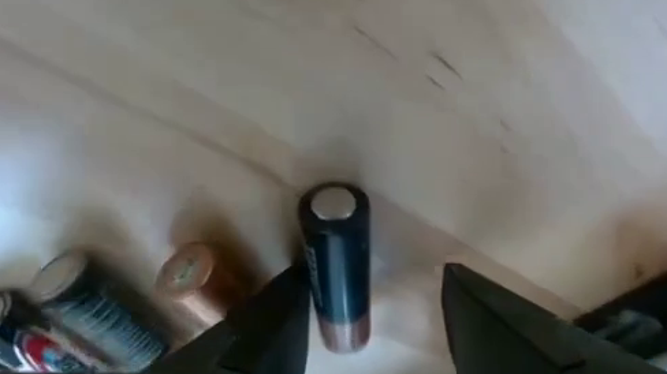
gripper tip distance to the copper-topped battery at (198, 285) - 4 centimetres.
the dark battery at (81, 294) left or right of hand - Left.
